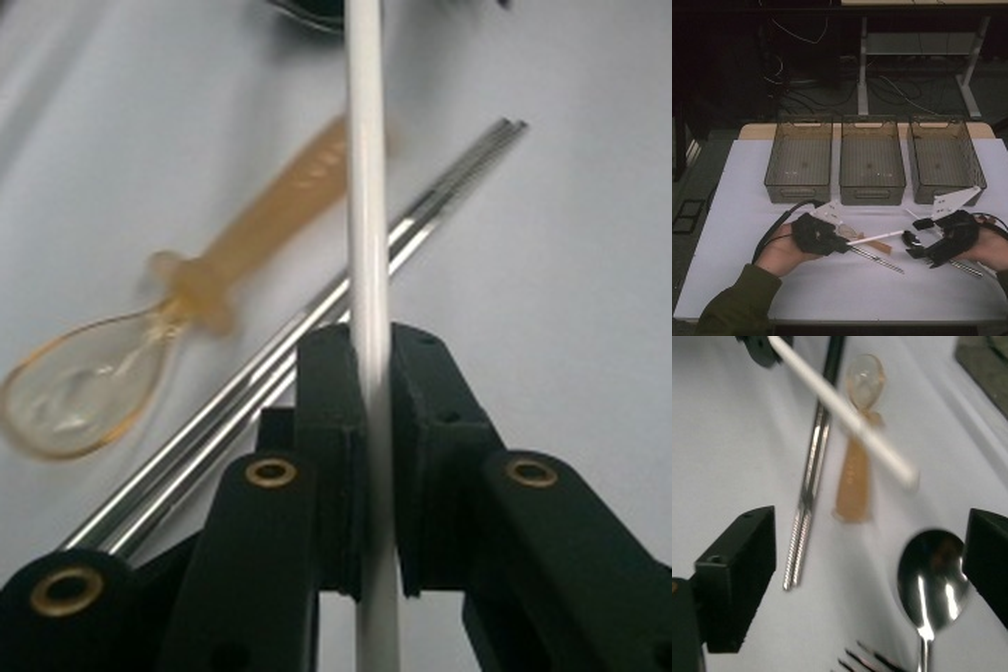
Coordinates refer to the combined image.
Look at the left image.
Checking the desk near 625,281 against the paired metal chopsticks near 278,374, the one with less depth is the paired metal chopsticks.
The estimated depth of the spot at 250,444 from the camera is 0.15 m.
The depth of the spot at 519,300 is 0.17 m.
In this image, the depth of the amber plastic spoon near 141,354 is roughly 0.15 m.
